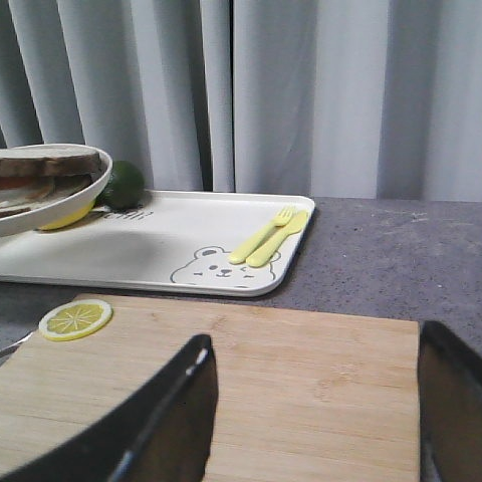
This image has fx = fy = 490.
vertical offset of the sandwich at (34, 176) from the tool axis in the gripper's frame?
down 45 mm
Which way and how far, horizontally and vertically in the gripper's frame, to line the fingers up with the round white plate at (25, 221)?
left 246 mm, down 70 mm
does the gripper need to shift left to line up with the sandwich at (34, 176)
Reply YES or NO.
YES
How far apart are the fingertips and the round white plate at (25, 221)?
391 mm
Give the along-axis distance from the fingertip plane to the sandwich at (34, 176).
352 mm
